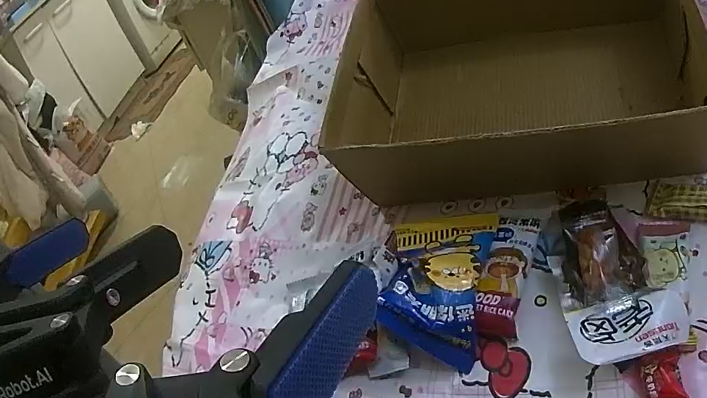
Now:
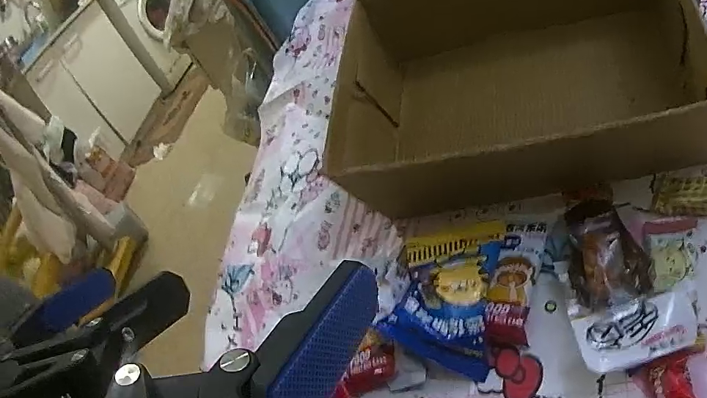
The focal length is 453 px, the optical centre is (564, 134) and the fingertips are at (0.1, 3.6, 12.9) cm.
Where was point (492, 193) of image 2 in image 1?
[486, 187]
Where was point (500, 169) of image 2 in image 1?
[496, 163]
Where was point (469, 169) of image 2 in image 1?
[465, 159]
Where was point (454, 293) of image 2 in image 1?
[445, 279]
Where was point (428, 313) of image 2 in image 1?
[417, 298]
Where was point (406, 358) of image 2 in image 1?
[390, 344]
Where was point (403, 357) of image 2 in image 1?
[387, 343]
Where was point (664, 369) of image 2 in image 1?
[656, 366]
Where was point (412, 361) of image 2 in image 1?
[396, 347]
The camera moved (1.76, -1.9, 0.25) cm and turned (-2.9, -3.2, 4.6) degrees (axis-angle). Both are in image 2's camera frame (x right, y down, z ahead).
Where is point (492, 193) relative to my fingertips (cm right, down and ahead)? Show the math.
Match in image 1: (486, 187)
Lens distortion: small
Without the rotation = (486, 187) rotated by (2.9, 3.2, -4.6) degrees = (516, 169)
Disparity in x = 516 - 492 = 24 px
Pixels from centre = 516 - 564 = -48 px
Depth = (focal length * move right - pixels from centre * move ahead) / disparity = (453 * 1.76 - (-48) * 0.25) / 24 = (797.28 - (-12)) / 24 = 809.28 / 24 = 33.7 cm
Right of the camera = (x - centre x) * depth / focal length = (492 - 564) * 33.7 / 453 = -5.4 cm
Down from the camera = (y - centre y) * depth / focal length = (193 - 134) * 33.7 / 453 = 4.4 cm
From the fingertips = (right, down, depth) - fingertips = (-5.4, 4.4, 33.7) - (0.1, 3.6, 12.9) = (-5.5, 0.8, 20.8) cm
Would closing now pinch that exact spot? no
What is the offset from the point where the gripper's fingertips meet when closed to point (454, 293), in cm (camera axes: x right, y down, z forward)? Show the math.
Match in image 1: (445, 279)
Lens distortion: small
Without the rotation = (445, 279) rotated by (2.9, 3.2, -4.6) degrees = (484, 260)
Disparity in y = 260 - 293 = -33 px
Pixels from centre = 260 - 134 = 126 px
Depth = (focal length * move down - pixels from centre * move ahead) / disparity = (453 * (-1.9) - 126 * 0.25) / (-33) = (-860.7 - 31.5) / (-33) = -892.2 / (-33) = 27.0 cm
Right of the camera ~ -7.0 cm
Down from the camera ~ 10.1 cm
From the fingertips = (right, down, depth) - fingertips = (-7.0, 10.1, 27.0) - (0.1, 3.6, 12.9) = (-7.1, 6.5, 14.1) cm
Would closing now pinch that exact spot? no
